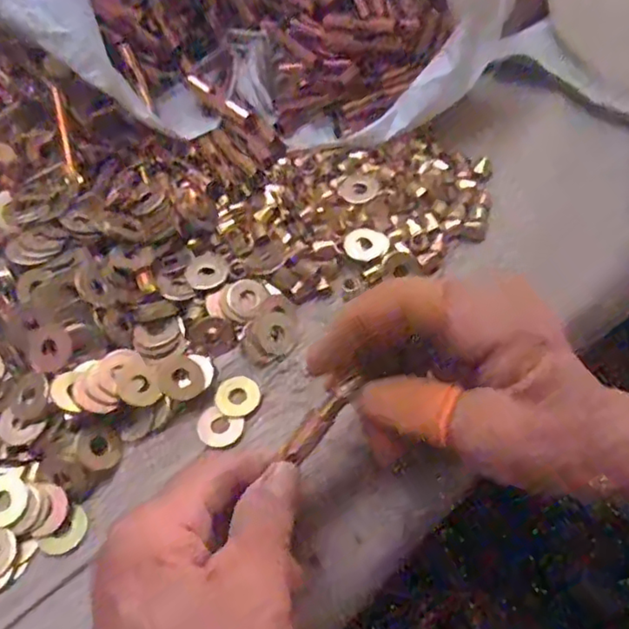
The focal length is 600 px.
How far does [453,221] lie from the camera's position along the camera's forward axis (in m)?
0.317

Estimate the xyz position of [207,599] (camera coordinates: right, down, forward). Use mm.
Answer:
(-33, 87, 182)

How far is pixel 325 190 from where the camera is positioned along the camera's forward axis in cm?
33.8

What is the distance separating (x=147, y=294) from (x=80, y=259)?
3.6 cm

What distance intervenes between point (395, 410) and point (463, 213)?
145 mm

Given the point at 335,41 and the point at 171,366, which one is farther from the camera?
the point at 335,41

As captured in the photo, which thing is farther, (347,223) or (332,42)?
(332,42)

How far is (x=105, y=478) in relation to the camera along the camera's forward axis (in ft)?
0.852

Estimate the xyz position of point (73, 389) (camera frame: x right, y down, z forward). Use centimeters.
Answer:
(-10.3, 3.2, 25.6)

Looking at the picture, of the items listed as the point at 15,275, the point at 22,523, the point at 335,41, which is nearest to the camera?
the point at 22,523

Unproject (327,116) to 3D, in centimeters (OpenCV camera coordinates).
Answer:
(0.7, -11.7, 35.6)

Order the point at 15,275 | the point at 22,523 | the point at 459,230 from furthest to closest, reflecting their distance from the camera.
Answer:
1. the point at 459,230
2. the point at 15,275
3. the point at 22,523

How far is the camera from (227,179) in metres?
0.338

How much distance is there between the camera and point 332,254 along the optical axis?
0.311 m

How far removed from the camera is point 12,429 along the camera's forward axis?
26.3cm

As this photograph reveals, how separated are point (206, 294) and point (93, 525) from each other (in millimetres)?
114

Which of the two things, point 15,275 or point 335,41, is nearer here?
point 15,275

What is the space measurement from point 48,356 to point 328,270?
139 mm

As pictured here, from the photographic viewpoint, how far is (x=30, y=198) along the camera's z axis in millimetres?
303

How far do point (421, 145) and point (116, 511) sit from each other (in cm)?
25.3

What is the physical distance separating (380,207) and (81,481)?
0.200 metres

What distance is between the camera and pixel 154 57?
36.4cm

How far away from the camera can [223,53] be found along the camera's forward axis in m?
0.367
